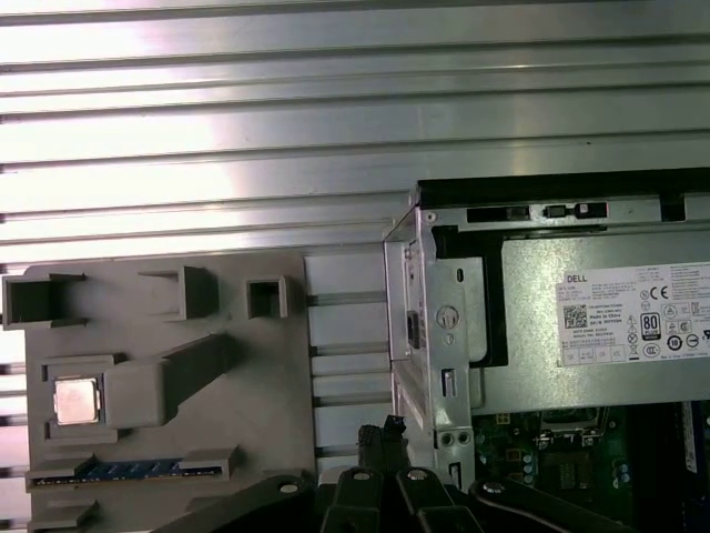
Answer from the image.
Compared to the surface at (648, 283), how much farther from the lens is the surface at (292, 411)? Tell me briefly. -> Estimated 147 mm.
What's the length of the vector from the surface at (186, 472) to the surface at (194, 509)? Tell me briefly. -> Somewhere around 30 mm.
What's the distance to the surface at (600, 180) from the camera position? Tell me briefly. -> It's about 185 mm away.
Find the distance between the surface at (290, 375) and the camera. Tell me briefly. -> Around 343 mm.
Find out if the surface at (186, 472) is farther than 500 mm from the camera
(Y/N) -> N.
